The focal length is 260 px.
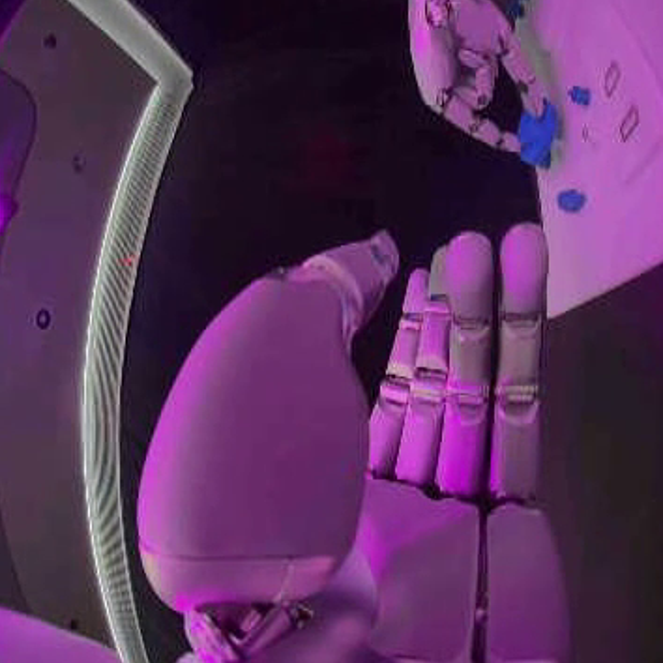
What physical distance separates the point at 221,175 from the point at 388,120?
771 mm

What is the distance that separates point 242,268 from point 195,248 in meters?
0.348

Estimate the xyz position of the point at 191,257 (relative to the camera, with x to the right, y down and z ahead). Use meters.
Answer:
(-0.644, -0.269, 1.048)

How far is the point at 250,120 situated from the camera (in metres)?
1.011

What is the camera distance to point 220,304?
90.9cm

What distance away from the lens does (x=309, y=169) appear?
2.712 ft

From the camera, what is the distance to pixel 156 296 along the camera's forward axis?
3.778 feet

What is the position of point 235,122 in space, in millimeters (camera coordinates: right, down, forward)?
(-498, -839, 1061)

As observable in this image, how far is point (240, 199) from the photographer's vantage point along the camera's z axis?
0.954 meters

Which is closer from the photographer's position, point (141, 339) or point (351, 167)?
point (351, 167)

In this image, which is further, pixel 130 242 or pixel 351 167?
pixel 130 242

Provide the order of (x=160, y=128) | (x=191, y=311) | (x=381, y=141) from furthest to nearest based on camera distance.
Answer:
(x=160, y=128) > (x=191, y=311) > (x=381, y=141)

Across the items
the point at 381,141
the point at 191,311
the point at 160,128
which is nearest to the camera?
the point at 381,141

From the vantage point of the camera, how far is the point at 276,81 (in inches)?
38.47

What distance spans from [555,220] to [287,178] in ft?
2.793

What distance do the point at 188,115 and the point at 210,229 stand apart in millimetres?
1012

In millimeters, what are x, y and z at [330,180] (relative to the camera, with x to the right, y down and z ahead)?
(-7, -403, 787)

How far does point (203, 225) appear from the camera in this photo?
1042 mm

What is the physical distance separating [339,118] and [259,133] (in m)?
0.397

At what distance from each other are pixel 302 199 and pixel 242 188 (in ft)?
1.064

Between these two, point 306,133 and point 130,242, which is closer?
point 306,133

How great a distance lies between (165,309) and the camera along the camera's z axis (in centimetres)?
109.6

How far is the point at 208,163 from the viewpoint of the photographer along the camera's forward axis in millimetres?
1102
